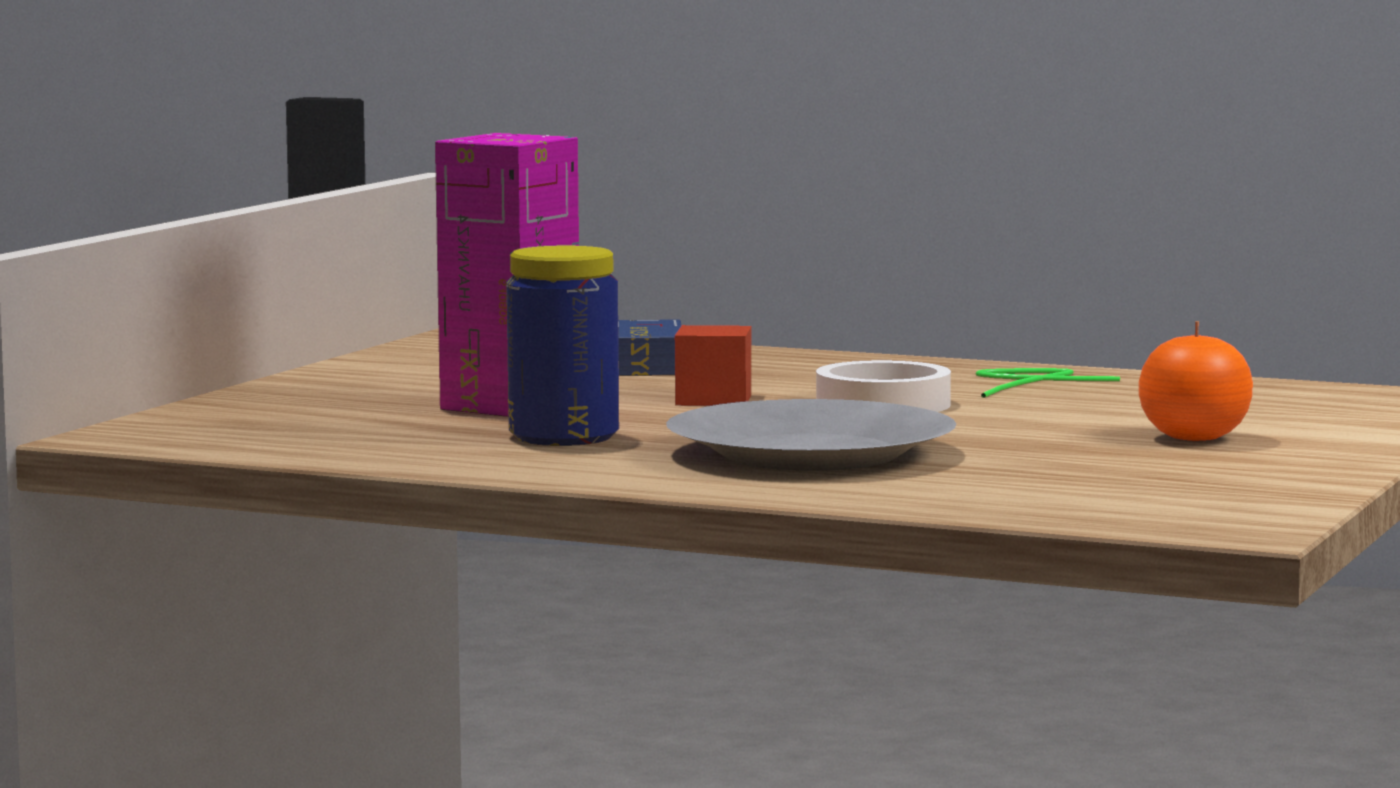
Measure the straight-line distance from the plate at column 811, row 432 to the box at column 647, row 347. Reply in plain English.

approx 0.9ft

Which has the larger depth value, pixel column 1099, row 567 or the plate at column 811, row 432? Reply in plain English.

The plate at column 811, row 432.

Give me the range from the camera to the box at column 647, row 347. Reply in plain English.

Roughly 8.0ft.

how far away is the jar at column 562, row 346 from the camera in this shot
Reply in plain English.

The depth is 7.0ft.

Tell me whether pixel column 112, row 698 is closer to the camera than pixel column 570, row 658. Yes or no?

Yes.

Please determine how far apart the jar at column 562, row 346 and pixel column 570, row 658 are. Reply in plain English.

9.3ft or so.

